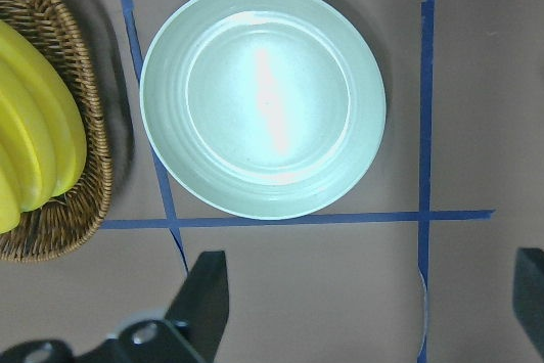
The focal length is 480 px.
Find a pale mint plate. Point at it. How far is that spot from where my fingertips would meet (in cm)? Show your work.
Where the fingertips would meet: pixel (369, 261), depth ≈ 15.9 cm
Pale mint plate: pixel (264, 102), depth ≈ 39.8 cm
Ahead = object depth - fingertip depth = 39.8 - 15.9 = 23.9 cm
Right of the fingertips ≈ -7.0 cm
Down from the fingertips ≈ -7.4 cm
Distance = sqrt(ahead^2 + right^2 + down^2) = sqrt(23.9^2 + (-7.0)^2 + (-7.4)^2) = 26.0 cm
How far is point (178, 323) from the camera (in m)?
0.108
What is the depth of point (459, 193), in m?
0.429
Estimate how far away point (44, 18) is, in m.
0.378
